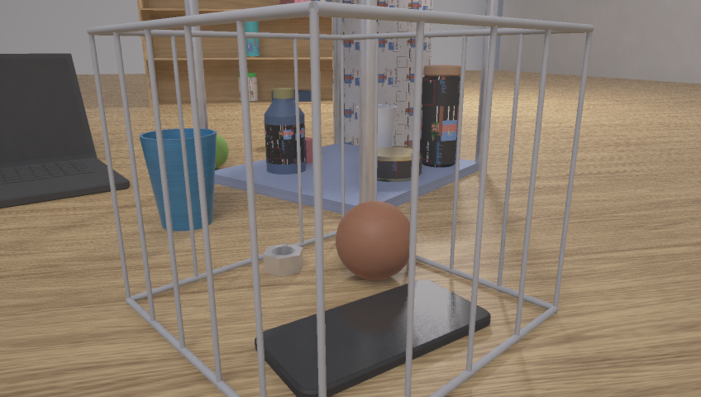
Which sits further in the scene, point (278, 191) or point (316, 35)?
point (278, 191)

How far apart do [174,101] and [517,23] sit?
6.228 ft

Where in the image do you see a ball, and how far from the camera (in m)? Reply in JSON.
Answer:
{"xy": [374, 240], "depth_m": 0.389}

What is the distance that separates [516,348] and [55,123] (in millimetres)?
839

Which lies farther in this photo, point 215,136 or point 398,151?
point 398,151

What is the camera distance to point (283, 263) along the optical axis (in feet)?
1.404

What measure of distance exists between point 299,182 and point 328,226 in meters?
0.096

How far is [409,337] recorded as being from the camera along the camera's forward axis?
24.3cm

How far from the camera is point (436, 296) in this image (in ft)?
1.239

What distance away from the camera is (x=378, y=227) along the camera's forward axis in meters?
0.391

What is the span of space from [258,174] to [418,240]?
1.019 ft

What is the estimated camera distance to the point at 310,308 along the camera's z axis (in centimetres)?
37.8

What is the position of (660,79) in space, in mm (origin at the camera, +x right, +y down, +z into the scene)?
(2079, -794, 3329)

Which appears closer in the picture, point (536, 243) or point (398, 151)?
point (536, 243)

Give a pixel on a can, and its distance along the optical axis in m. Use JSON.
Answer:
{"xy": [395, 164], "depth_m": 0.678}

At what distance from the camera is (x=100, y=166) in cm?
80.0

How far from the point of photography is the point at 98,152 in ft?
3.205

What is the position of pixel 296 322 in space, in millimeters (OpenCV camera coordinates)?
(-37, 85, 342)

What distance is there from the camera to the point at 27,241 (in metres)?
0.513
